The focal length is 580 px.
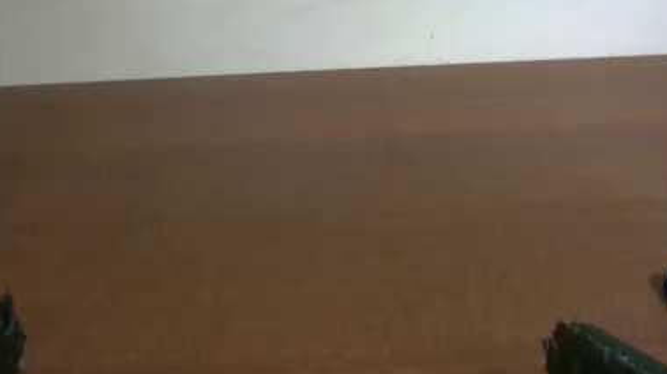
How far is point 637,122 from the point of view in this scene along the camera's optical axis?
50.7 centimetres

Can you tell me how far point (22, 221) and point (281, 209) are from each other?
18.9 cm

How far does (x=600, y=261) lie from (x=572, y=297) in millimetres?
40

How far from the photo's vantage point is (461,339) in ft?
1.03

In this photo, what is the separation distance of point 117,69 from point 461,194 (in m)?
0.40

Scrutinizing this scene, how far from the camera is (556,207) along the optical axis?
0.41 meters

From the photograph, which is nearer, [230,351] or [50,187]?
[230,351]

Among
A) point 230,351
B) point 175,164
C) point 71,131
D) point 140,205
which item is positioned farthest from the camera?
point 71,131

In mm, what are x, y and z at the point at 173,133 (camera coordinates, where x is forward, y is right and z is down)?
(511, -146, -49)

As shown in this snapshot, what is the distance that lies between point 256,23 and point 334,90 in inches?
4.34

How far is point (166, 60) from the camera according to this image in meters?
0.60

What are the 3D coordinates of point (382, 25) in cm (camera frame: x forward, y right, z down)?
(59.5, 5.0, -16.9)

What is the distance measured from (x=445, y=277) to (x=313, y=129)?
20.6 cm

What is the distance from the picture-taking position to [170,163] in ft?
1.53

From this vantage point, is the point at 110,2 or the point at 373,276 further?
the point at 110,2

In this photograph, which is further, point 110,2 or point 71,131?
point 110,2

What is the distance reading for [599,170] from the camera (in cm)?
44.6

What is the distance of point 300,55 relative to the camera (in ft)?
2.00

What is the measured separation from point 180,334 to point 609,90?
46.0 cm

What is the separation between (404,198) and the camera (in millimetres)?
422

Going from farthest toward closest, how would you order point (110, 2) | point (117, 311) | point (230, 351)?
point (110, 2) > point (117, 311) > point (230, 351)

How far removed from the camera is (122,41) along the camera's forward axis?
58.8cm

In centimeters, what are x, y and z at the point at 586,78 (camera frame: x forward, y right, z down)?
(58.5, 25.3, -11.0)
